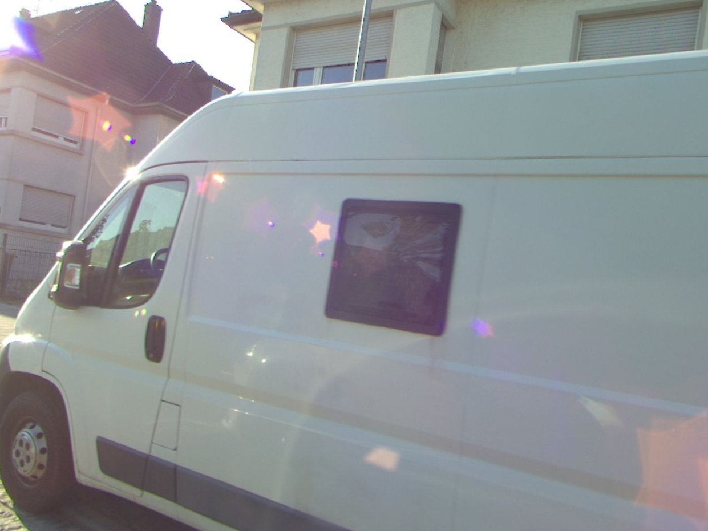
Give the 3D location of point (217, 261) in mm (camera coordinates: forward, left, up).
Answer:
(2676, 637, 17)

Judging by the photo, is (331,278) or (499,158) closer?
(499,158)

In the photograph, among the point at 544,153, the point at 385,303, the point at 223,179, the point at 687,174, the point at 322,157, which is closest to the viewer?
the point at 687,174

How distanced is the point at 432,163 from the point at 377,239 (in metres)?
0.36

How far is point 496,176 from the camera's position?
6.74 feet

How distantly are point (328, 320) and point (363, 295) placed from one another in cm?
18

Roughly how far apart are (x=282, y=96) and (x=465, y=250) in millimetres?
1207

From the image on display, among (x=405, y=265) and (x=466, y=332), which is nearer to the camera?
(x=466, y=332)

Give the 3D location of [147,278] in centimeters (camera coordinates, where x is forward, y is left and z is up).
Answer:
(290, 104, -6)

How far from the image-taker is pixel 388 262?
226 centimetres

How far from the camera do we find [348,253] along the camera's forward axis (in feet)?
7.56

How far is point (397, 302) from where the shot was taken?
2.16 m

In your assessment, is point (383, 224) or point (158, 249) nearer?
point (383, 224)

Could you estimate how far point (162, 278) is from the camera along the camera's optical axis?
2821mm

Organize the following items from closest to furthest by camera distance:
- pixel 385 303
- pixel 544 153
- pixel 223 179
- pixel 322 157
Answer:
pixel 544 153 → pixel 385 303 → pixel 322 157 → pixel 223 179

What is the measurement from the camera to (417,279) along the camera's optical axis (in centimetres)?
217

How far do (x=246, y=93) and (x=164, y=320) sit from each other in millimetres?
1131

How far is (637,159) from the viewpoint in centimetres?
181

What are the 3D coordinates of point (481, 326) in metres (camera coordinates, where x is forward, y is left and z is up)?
(2.00, -0.46, -0.21)

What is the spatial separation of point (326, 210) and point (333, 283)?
1.05 ft

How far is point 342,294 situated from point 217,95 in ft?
4.22

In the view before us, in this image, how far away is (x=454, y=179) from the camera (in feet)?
7.03

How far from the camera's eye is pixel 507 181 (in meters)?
2.05
